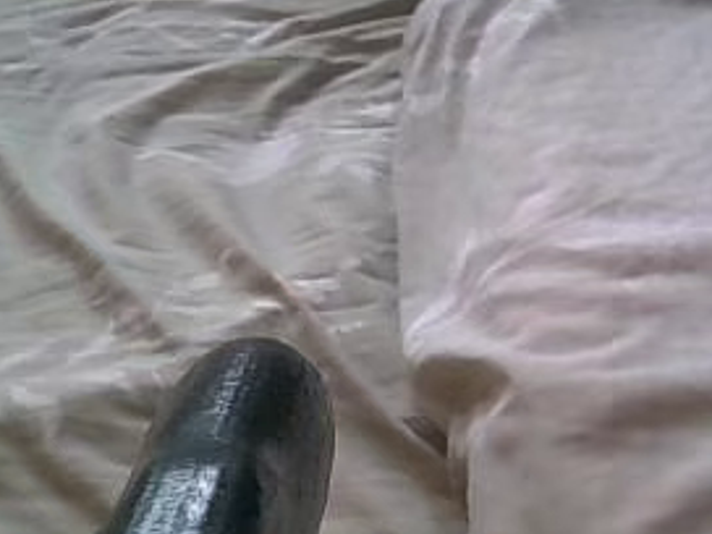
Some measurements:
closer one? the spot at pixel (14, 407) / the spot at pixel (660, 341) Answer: the spot at pixel (660, 341)
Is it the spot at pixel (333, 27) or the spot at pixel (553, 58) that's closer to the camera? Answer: The spot at pixel (553, 58).
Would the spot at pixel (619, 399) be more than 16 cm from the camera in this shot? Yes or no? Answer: Yes.
